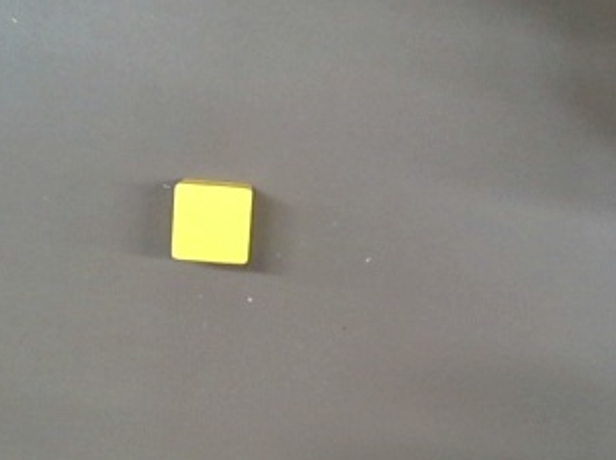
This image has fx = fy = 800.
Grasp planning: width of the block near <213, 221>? approx. 5.1 cm
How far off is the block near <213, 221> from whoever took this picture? approx. 50.9 cm
